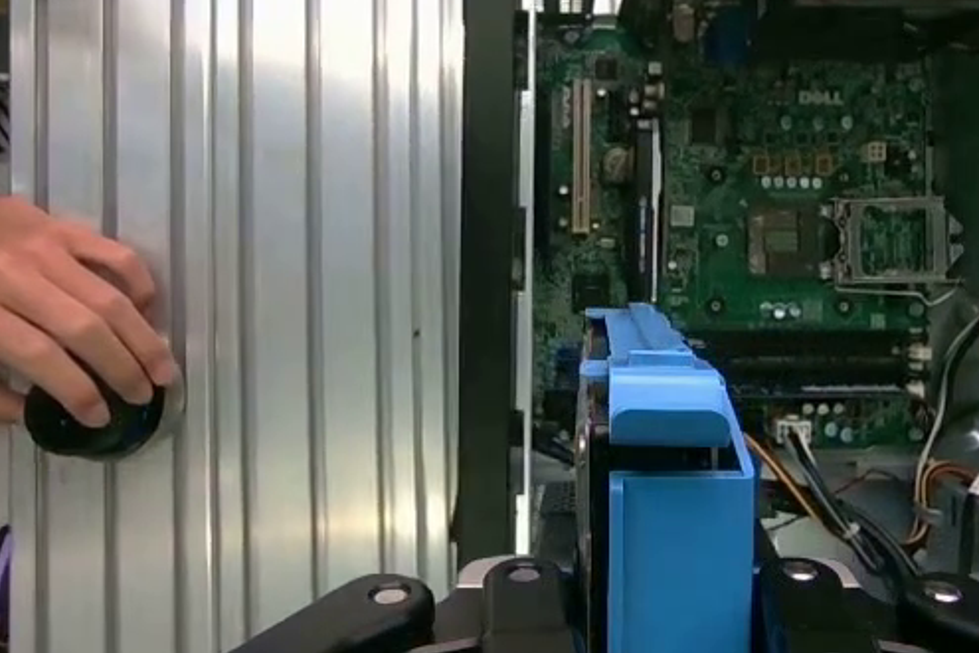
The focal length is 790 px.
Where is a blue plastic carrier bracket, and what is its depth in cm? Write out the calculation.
Position in the image: (683, 517)
Edges: (609, 490), (755, 476)
Apparent size = √((755 - 609)² + (490 - 476)²) = 147 px
Real size ≈ 2.1 cm
Distance from the camera = focal length · real size / apparent size = 790 · 2.1 / 147 = 11.3 cm
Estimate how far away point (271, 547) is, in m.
0.456
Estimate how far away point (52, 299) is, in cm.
39.3
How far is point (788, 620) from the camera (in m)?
0.101
